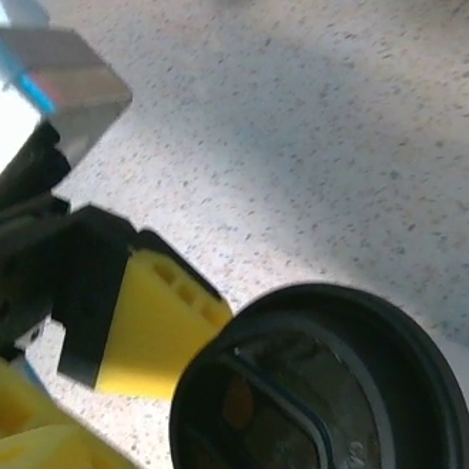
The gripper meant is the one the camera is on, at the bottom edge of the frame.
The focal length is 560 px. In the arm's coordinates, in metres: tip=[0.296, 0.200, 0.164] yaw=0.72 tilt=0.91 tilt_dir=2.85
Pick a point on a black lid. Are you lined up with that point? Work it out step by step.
Black lid: pixel (318, 425)
Spot straight below the gripper: (413, 439)
Offset right in the picture ≈ -0.024 m
Offset up in the picture ≈ 0.002 m
Picture right, in the arm's axes = (cos(yaw), sin(yaw)) = (cos(0.72), sin(0.72)) = (0.752, 0.659)
Picture up, in the arm's axes = (-sin(yaw), cos(yaw)) = (-0.659, 0.752)
Move = offset right × picture right + offset up × picture up = -0.024 × (0.752, 0.659) + 0.002 × (-0.659, 0.752) = (-0.019, -0.014) m
New position = tip + move = (0.296, 0.200) + (-0.019, -0.014) = (0.277, 0.186) m
Length of the move = √((-0.019)² + (-0.014)²) = 0.024 m
Lined up (within 0.02 m)? 0.024 ≥ 0.02, so no
